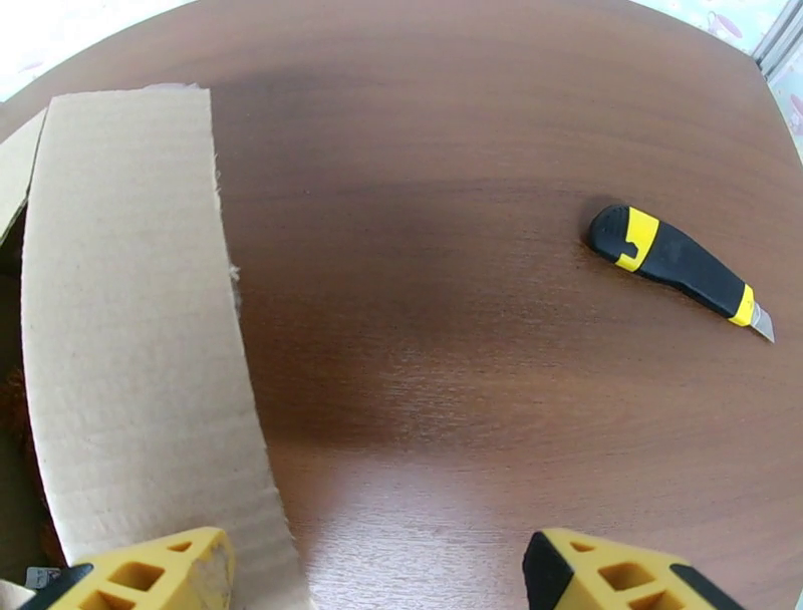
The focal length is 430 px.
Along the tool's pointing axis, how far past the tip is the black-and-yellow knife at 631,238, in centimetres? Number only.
15.1
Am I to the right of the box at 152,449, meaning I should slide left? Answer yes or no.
Yes.
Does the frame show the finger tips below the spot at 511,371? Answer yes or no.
Yes.
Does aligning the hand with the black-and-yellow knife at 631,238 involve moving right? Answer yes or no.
Yes.
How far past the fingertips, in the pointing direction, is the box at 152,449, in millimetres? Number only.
10
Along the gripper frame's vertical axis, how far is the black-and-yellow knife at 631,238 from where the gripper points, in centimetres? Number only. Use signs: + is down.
-4.0
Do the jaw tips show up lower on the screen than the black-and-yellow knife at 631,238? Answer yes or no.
Yes.
